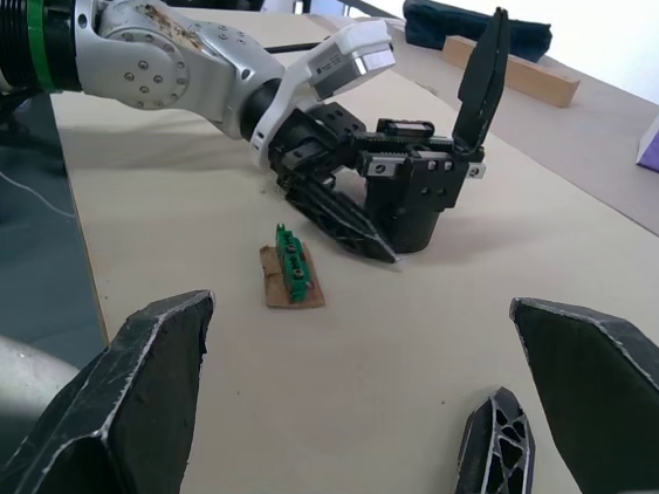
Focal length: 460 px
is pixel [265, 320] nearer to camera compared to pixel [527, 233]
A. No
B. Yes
B. Yes
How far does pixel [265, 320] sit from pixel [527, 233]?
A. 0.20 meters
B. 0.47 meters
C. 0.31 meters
A. 0.20 meters
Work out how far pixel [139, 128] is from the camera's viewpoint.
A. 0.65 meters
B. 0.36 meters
B. 0.36 meters
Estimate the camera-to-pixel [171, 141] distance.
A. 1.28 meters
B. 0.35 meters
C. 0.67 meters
B. 0.35 meters
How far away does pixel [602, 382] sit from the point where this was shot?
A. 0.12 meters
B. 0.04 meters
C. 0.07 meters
C. 0.07 meters
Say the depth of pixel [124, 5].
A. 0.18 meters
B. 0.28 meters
B. 0.28 meters
